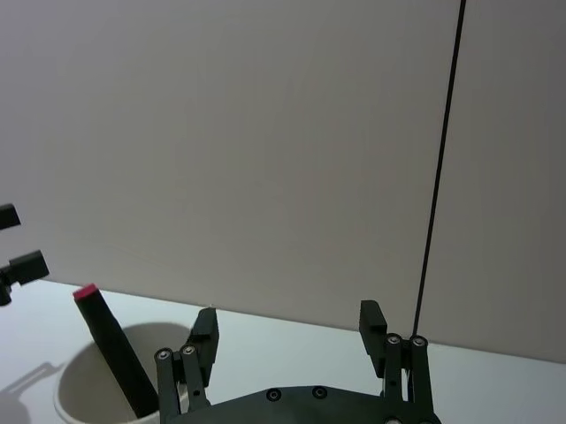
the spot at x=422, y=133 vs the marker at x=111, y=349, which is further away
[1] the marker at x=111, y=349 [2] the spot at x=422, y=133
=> 2
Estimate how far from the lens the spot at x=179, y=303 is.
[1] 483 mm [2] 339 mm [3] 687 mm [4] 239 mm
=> 1
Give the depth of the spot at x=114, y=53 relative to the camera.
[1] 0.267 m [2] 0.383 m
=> 2
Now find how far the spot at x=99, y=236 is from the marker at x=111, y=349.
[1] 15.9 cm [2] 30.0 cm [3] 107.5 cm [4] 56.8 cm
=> 2
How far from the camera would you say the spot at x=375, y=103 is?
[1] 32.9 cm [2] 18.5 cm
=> 1
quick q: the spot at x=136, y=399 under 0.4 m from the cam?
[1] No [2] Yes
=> 2
